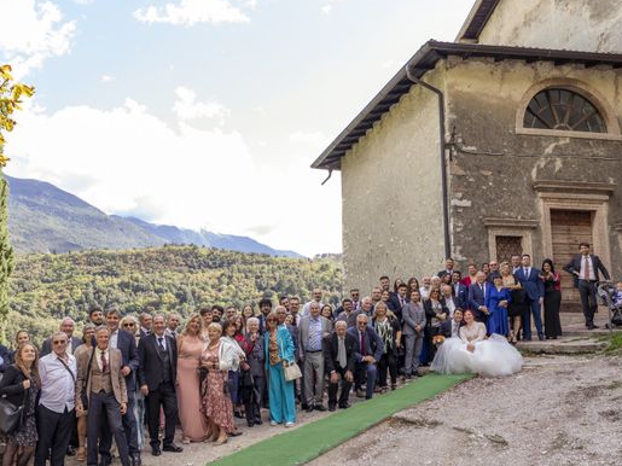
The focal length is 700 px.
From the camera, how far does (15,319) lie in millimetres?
33046

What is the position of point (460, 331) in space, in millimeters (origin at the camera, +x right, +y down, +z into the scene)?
(2422, 1594, 11373)

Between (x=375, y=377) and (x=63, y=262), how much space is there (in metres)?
42.3

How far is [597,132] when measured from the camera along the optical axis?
16.0 m

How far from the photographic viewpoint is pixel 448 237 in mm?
14790

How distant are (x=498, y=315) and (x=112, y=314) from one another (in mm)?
6812

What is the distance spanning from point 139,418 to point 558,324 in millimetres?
7650

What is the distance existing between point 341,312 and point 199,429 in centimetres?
334

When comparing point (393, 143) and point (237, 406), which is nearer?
point (237, 406)

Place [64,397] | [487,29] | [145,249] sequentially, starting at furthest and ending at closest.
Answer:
[145,249]
[487,29]
[64,397]

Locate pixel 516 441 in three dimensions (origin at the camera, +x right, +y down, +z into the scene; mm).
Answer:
(2219, 2253, 7614)

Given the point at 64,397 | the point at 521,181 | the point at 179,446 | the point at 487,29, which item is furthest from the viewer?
the point at 487,29

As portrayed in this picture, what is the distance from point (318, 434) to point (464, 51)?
29.8 ft

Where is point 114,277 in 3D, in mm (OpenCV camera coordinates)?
(-13267, 2971, 46645)

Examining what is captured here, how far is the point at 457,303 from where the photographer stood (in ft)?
40.4

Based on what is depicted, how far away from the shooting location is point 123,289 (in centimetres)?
4418

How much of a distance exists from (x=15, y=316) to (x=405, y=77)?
83.4 ft

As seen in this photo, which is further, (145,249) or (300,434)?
(145,249)

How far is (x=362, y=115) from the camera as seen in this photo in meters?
17.9

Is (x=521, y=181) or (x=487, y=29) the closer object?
(x=521, y=181)

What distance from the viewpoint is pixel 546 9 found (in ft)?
63.2

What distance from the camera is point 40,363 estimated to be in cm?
810

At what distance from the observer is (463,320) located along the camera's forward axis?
1168 cm
